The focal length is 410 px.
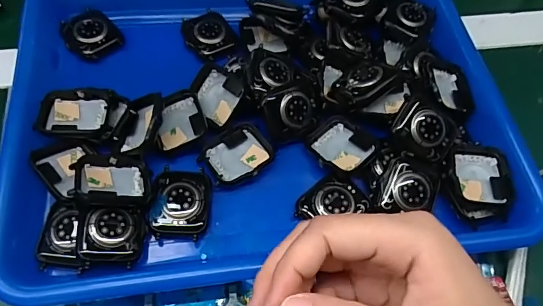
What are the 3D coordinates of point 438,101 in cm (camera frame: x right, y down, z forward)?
(11.5, -3.5, 28.4)

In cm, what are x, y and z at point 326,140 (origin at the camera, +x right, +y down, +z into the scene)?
(3.8, -0.8, 28.5)

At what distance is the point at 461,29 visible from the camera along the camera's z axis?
0.329 metres

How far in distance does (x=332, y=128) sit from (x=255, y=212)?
0.269 ft

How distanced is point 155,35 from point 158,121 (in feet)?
0.330

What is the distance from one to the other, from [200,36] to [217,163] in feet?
0.355

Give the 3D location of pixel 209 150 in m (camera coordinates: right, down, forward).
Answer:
(-0.042, -0.002, 0.271)

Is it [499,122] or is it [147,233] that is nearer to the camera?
[147,233]

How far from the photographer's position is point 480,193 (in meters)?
0.265

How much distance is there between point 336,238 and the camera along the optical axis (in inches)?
6.56

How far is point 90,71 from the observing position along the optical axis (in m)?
0.300

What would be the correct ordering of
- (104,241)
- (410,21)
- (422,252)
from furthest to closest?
(410,21) → (104,241) → (422,252)

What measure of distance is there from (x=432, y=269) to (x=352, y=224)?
0.113ft

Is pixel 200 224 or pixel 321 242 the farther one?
pixel 200 224

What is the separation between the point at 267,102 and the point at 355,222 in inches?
4.77

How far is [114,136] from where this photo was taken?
0.259 m

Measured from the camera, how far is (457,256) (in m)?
0.165

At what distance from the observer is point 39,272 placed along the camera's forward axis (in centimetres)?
22.1

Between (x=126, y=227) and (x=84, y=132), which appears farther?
(x=84, y=132)

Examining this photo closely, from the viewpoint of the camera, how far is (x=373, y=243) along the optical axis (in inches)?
6.48

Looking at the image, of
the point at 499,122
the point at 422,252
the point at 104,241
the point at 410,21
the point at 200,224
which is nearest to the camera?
the point at 422,252

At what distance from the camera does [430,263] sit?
160 millimetres

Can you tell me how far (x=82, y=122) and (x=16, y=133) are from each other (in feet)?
0.125
